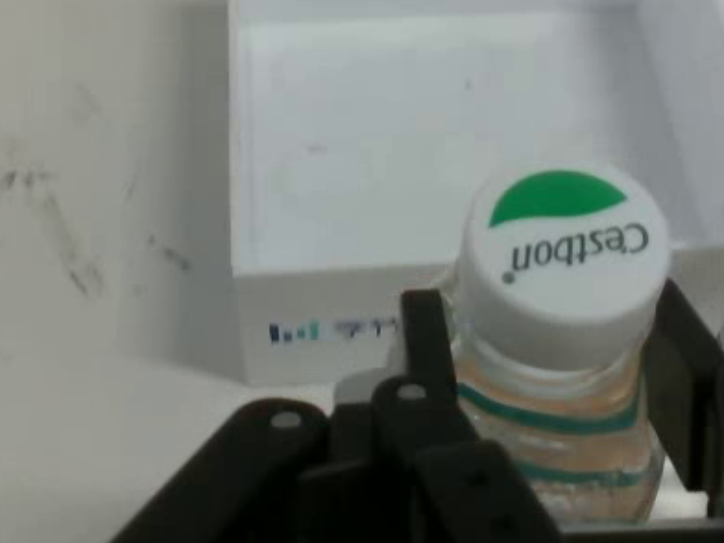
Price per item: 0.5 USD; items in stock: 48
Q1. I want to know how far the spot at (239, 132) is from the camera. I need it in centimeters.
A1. 41.1

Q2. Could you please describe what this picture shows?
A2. A black robotic gripper is holding a clear bottle with a white and green cap beside an open white box on a pale, scuffed surface.

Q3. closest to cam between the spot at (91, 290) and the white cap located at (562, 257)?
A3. white cap located at (562, 257)

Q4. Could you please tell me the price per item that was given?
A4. 0.5 USD

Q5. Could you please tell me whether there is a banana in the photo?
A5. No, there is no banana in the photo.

